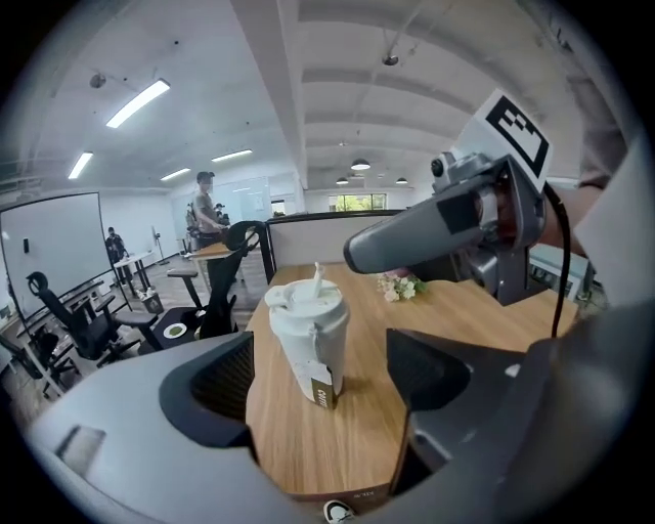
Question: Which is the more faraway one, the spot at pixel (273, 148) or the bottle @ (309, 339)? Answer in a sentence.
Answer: As for the spot at pixel (273, 148) and the bottle @ (309, 339), the farther away is the spot at pixel (273, 148).

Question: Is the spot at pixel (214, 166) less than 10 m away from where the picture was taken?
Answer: yes

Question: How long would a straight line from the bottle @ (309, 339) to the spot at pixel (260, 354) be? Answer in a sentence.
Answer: A string stretched from the bottle @ (309, 339) to the spot at pixel (260, 354) would measure 0.26 m.

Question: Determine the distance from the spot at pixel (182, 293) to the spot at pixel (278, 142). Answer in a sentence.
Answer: Taking depth into account, the spot at pixel (182, 293) and the spot at pixel (278, 142) are 5.06 m apart.

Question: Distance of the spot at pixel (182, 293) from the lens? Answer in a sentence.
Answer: Looking through the camera, the spot at pixel (182, 293) is about 2.17 m away.

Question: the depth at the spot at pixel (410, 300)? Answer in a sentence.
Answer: The range from the camera to the spot at pixel (410, 300) is 0.45 m.

